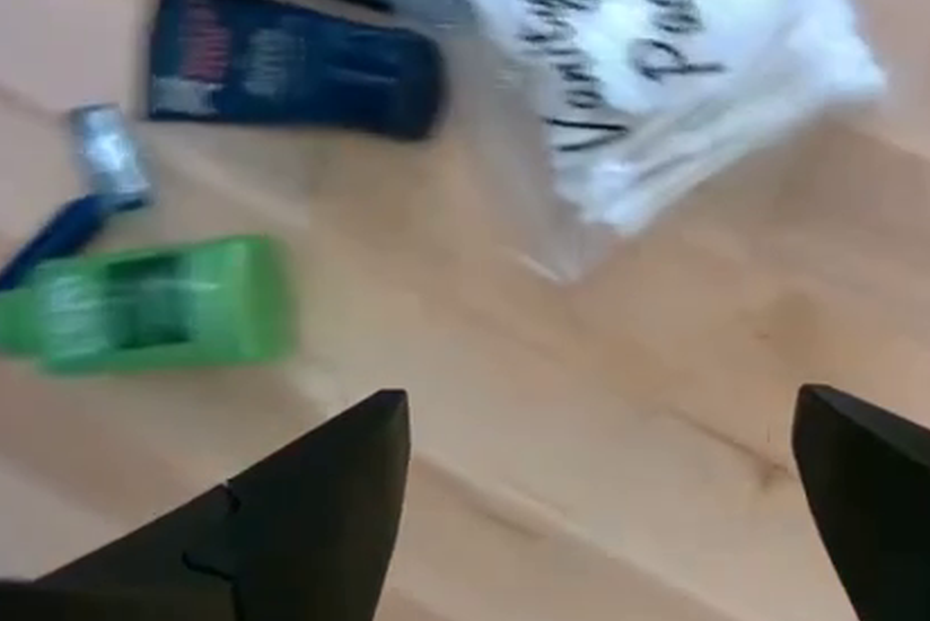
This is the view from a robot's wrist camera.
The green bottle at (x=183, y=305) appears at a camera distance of 21 centimetres.
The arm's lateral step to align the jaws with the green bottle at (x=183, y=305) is 11 centimetres left.
